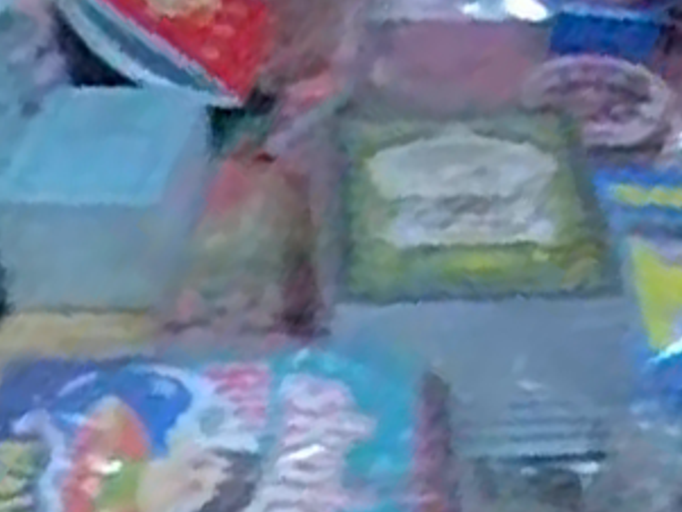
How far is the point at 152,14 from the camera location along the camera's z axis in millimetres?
1138

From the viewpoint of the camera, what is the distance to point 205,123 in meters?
1.114

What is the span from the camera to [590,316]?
81.9cm

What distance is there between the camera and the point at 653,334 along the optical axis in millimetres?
872

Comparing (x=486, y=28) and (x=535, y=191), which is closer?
(x=535, y=191)

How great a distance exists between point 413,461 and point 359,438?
2.8 centimetres

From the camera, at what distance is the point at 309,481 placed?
72.9 centimetres

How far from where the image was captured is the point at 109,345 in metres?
0.974

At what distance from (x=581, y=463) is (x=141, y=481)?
23.6 centimetres

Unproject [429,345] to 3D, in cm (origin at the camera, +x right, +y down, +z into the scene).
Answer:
(4.4, 4.4, 78.4)

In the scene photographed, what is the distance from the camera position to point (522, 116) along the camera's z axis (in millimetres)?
982

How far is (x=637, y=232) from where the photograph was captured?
95.3cm

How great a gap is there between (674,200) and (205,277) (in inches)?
11.67

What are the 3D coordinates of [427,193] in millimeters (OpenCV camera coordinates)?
(48, -35, 891)

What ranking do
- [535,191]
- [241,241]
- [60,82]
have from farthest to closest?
[60,82] > [241,241] > [535,191]

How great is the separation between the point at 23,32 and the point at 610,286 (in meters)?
0.492

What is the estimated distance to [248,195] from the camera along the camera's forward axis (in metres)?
0.983

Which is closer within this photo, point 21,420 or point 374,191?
point 21,420

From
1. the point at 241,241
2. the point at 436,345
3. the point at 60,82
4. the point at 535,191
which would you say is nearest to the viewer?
the point at 436,345

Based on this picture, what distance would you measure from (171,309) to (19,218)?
10.9 cm

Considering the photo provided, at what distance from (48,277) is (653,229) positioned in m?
0.376

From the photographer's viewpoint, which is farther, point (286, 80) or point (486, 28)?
point (286, 80)

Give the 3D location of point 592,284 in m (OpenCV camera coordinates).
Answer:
(0.131, 0.015, 0.819)
